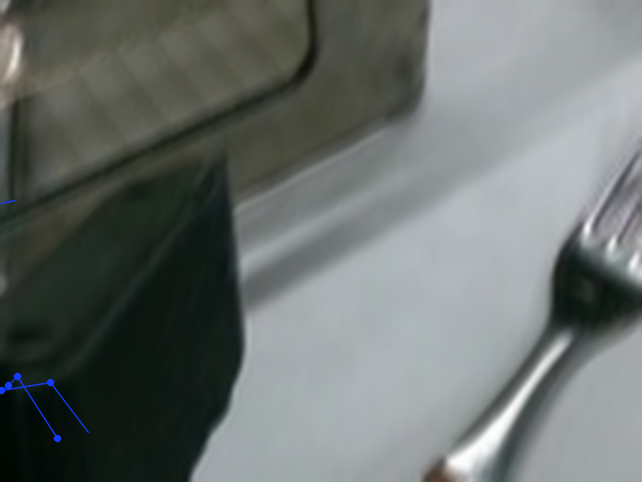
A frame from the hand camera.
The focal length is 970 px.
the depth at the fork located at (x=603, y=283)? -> 8.1 inches.
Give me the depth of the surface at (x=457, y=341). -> 8.0 inches.
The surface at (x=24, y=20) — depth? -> 6.1 inches.
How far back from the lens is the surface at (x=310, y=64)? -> 7.9 inches.
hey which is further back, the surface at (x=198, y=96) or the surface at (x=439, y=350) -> The surface at (x=198, y=96).
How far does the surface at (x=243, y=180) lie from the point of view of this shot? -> 8.6 inches.
